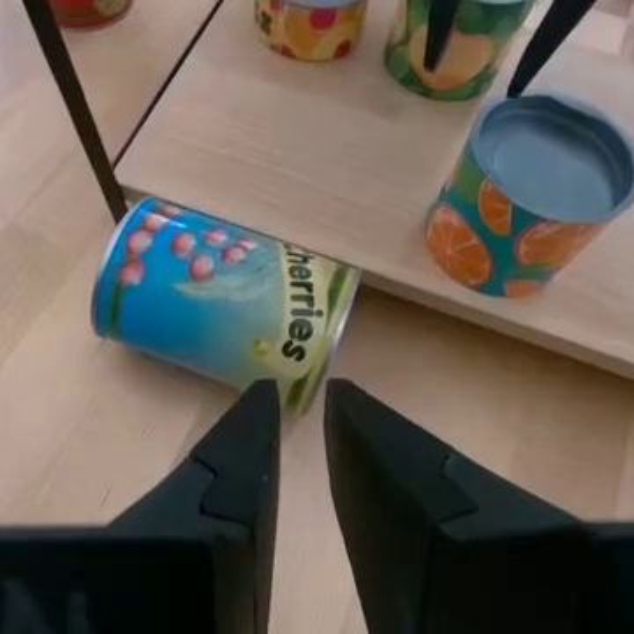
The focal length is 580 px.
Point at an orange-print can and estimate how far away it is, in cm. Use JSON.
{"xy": [310, 29], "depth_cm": 29.4}
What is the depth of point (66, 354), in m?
0.277
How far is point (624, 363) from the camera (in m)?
0.243
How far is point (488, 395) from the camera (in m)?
0.279
